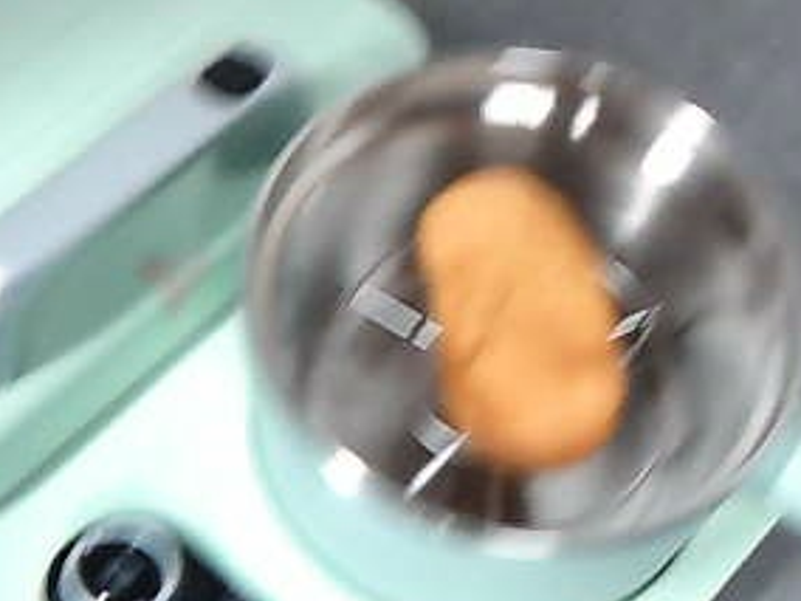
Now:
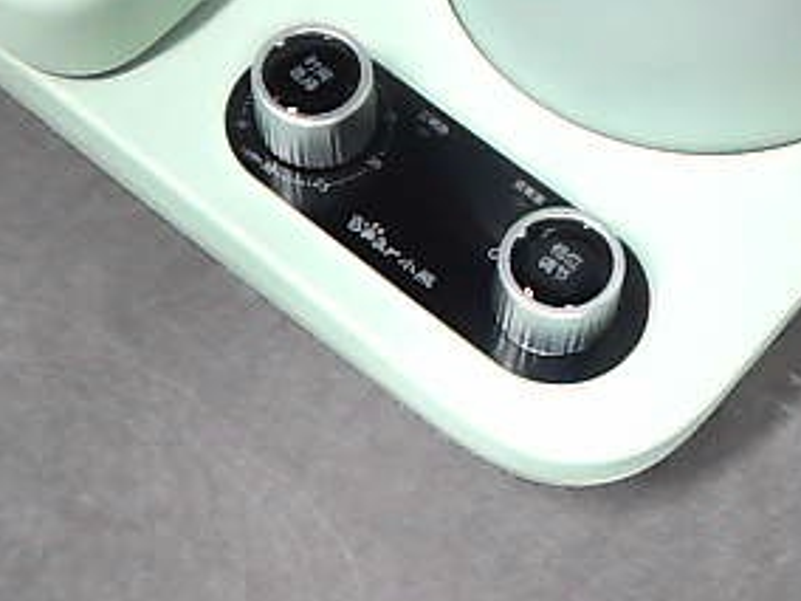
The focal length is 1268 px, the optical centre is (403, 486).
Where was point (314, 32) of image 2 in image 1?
[126, 525]
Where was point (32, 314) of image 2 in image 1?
out of view
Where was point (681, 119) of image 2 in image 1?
out of view
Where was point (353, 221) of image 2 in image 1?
out of view
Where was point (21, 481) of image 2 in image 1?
out of view
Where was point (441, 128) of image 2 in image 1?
out of view
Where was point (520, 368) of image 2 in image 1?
out of view
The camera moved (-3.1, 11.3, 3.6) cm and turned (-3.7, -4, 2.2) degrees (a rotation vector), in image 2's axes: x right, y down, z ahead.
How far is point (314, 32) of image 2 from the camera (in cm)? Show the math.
In image 1: (126, 525)
Lens distortion: small
Without the rotation = (126, 525) rotated by (3.7, 4, -2.2) degrees = (218, 452)
Shift in y = 452 - 32 = 420 px
Pixels from centre = 452 - 486 = -34 px
Depth = (focal length · move down - pixels from centre · move ahead) / shift = (1268 · 11.3 - (-34) · 3.6) / 420 = (14328.4 - (-122.4)) / 420 = 14450.8 / 420 = 34.4 cm
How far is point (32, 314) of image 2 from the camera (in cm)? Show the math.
In image 1: out of view, so can't triangulate
Depth by eye ≈ 40.0 cm
